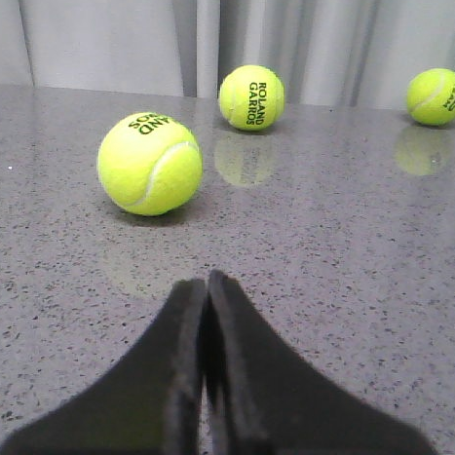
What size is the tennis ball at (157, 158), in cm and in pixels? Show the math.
Physical span ≈ 6.6 cm
Edge pixels: (102, 186), (195, 140)
Span in the image = √((195 - 102)² + (186 - 140)²) = 104 px
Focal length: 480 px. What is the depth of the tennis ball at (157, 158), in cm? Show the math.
Distance from the camera = focal length × physical span / span in the image = 480 × 6.6 / 104 = 30.5 cm
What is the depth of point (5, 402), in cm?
18.4
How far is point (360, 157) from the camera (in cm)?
46.2
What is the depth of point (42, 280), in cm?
25.5
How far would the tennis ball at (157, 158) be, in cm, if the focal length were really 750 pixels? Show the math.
Distance from the camera = focal length × physical span / span in the image = 750 × 6.6 / 104 = 47.6 cm
